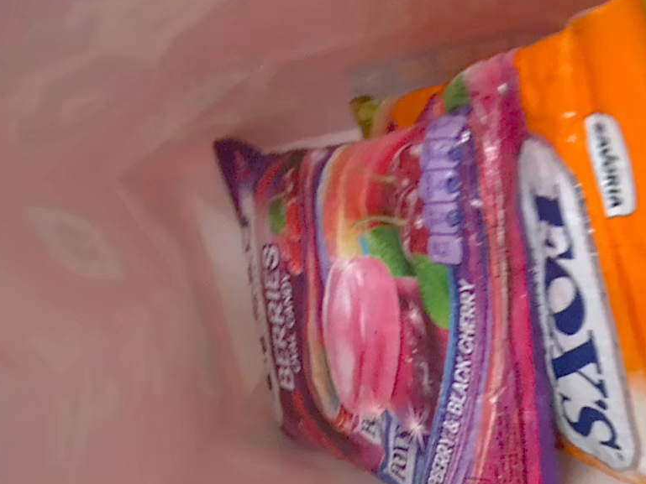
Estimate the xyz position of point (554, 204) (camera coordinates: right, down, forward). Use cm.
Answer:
(6.5, -0.9, 15.3)

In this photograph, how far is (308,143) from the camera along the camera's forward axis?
0.234m

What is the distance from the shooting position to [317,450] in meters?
0.233

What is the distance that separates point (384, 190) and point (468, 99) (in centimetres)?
3.9

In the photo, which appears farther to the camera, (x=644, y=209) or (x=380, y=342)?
(x=380, y=342)

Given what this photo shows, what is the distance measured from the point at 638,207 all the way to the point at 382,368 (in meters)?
0.096

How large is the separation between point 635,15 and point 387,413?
13.4 centimetres

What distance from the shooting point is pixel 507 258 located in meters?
0.160

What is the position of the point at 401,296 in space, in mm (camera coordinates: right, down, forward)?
(27, 18, 185)

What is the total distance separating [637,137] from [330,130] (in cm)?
12.0

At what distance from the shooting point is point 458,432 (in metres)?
0.175

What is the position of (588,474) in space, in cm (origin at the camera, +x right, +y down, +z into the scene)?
(9.4, 7.7, 18.0)

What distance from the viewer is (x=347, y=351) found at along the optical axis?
0.202m

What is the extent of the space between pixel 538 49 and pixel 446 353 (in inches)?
3.45

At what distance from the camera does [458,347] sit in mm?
172

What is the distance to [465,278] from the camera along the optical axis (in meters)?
0.168

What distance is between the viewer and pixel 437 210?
172 mm

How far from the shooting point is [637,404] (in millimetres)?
149

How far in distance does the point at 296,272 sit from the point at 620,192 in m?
0.118
